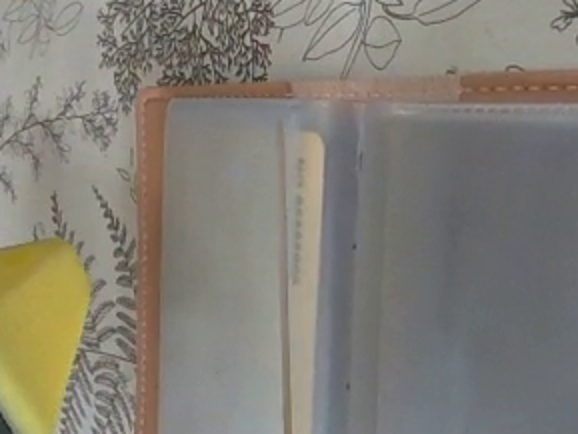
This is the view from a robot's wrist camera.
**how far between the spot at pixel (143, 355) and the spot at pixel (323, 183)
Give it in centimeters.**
8.4

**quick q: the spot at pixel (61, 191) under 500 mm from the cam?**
Yes.

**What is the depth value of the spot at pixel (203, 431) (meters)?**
0.180

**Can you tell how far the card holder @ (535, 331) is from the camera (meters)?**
0.118

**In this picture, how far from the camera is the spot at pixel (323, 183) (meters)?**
0.147

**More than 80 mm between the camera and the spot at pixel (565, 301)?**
Yes.

